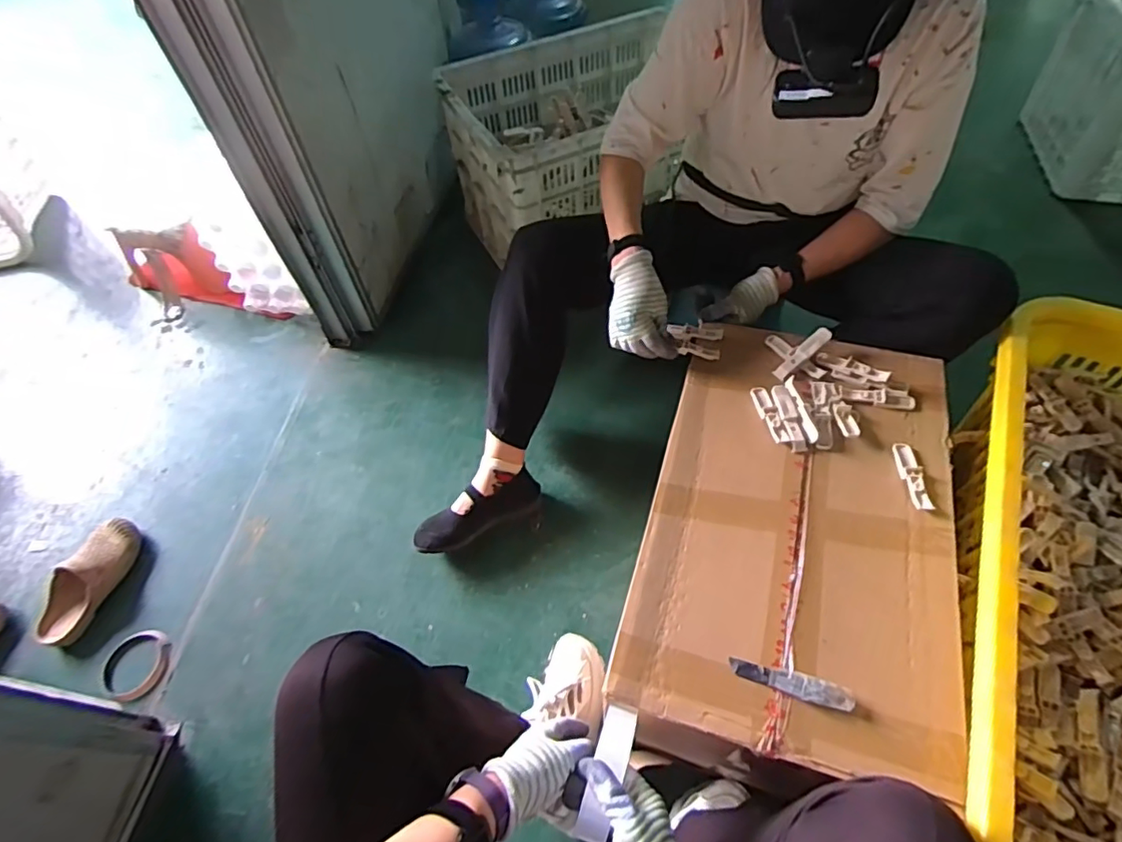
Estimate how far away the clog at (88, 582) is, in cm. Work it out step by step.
Opposite edges: (129, 520), (38, 641)
Actual span across the line of sight ≈ 28.7 cm
Span in the image = sqrt((129 - 38)^2 + (641 - 520)^2) = 151 px
Focal length ≈ 560 px
Depth = focal length * actual span / span in the image = 560 * 28.7 / 151 = 106.4 cm
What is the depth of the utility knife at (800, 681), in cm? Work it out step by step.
Opposite edges: (729, 665), (856, 704)
Actual span across the line of sight ≈ 14.1 cm
Span in the image = sqrt((856 - 729)^2 + (704 - 665)^2) = 133 px
Depth = focal length * actual span / span in the image = 560 * 14.1 / 133 = 59.4 cm
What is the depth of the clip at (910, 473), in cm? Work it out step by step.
Opposite edges: (899, 443), (926, 511)
Actual span across the line of sight ≈ 9.6 cm
Span in the image = sqrt((926 - 899)^2 + (511 - 443)^2) = 73 px
Depth = focal length * actual span / span in the image = 560 * 9.6 / 73 = 73.6 cm
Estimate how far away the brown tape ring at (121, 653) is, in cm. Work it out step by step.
Opposite edges: (135, 632), (135, 702)
Actual span across the line of sight ≈ 12.7 cm
Span in the image = 702 - 632 = 70 px
Depth = focal length * actual span / span in the image = 560 * 12.7 / 70 = 101.6 cm
